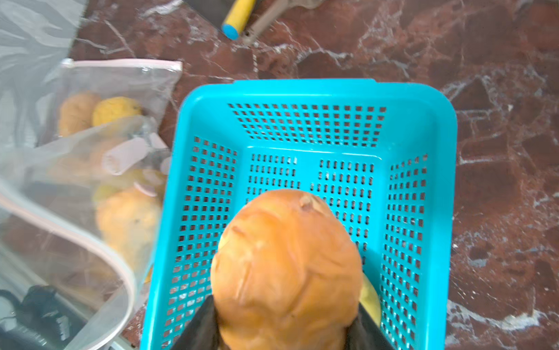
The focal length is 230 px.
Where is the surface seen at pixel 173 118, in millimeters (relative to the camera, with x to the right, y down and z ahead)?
(-182, -90, 394)

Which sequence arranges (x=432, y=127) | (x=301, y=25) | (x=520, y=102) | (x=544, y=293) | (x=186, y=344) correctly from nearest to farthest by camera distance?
1. (x=186, y=344)
2. (x=432, y=127)
3. (x=544, y=293)
4. (x=520, y=102)
5. (x=301, y=25)

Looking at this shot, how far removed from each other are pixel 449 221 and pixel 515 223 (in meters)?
0.14

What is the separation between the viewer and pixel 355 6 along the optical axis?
1.064ft

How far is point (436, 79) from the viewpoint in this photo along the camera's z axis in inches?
11.20

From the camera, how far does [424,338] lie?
6.72 inches

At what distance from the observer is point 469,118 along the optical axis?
0.27 metres

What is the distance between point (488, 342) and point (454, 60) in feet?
0.97

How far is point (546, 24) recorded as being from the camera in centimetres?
25.9

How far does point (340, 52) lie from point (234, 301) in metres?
0.33

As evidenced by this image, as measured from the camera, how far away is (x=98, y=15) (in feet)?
1.57

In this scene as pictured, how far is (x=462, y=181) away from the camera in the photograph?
0.27m

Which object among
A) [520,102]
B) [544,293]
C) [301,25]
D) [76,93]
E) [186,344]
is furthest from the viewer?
[76,93]

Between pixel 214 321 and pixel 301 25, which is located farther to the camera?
pixel 301 25

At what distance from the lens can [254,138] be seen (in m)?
0.32

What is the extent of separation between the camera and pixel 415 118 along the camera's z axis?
0.20 m

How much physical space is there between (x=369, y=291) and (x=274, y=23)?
0.37 meters

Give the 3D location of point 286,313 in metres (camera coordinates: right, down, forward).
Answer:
(0.002, 0.039, 0.069)

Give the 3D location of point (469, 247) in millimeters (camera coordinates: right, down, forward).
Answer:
(212, 75, 257)

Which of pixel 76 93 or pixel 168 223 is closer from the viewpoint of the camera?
pixel 168 223

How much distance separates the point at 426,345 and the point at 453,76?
273 mm

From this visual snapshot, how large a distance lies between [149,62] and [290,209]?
1.459 ft

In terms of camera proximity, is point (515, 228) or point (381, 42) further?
point (381, 42)
